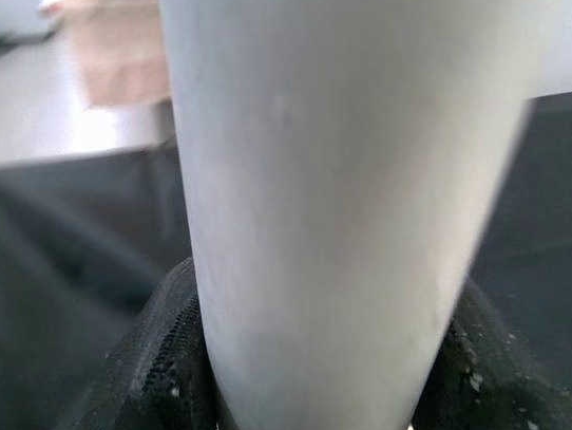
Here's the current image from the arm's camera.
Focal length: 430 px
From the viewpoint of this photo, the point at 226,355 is 2.4 inches away.
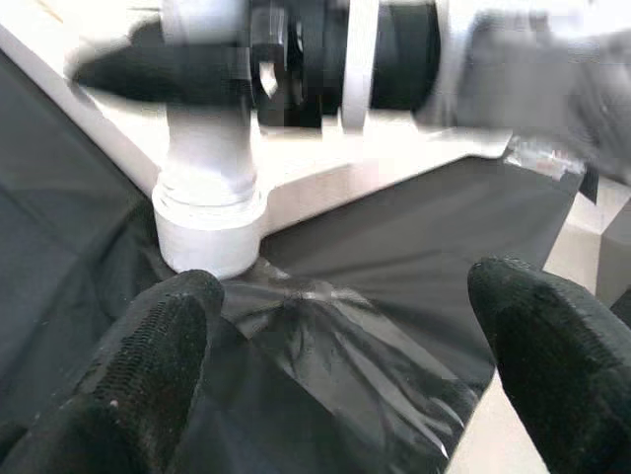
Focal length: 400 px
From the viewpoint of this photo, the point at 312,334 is 8.1 inches away.
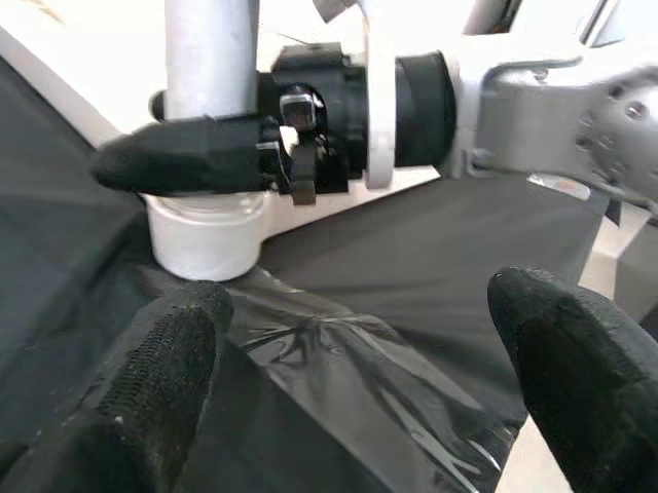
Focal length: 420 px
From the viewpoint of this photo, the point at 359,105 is 5.9 inches away.
